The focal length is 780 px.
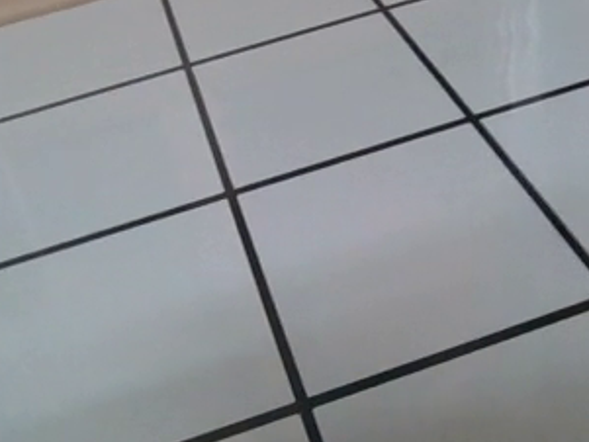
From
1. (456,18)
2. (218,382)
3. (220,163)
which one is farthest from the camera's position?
(456,18)

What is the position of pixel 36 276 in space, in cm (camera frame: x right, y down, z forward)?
(-9.3, 2.0, 28.2)

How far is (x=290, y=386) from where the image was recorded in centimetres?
23.0

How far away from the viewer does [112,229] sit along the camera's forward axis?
29.5cm

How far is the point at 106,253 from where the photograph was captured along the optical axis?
0.934ft

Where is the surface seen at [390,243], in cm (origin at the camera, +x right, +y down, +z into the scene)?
(3.3, 0.8, 26.6)

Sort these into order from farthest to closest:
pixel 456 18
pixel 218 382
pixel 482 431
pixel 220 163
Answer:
1. pixel 456 18
2. pixel 220 163
3. pixel 218 382
4. pixel 482 431

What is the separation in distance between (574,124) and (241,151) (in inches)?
5.19

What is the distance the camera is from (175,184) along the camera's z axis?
1.011 ft

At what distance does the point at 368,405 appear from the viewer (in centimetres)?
22.1

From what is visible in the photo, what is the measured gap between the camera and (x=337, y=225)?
0.276 m

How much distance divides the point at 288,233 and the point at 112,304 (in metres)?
0.066

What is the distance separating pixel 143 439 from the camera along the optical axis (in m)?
0.225

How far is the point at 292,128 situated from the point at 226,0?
126 millimetres

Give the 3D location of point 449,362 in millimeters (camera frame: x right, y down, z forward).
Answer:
(46, 42, 227)

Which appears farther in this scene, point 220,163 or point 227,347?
point 220,163

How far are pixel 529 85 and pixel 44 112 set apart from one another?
21.9 cm

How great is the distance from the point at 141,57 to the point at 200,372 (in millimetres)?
199

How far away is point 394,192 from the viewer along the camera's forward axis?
11.17 inches

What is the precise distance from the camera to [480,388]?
219mm

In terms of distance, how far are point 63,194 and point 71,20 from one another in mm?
153

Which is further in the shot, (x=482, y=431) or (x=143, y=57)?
(x=143, y=57)

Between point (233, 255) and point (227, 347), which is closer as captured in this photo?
point (227, 347)
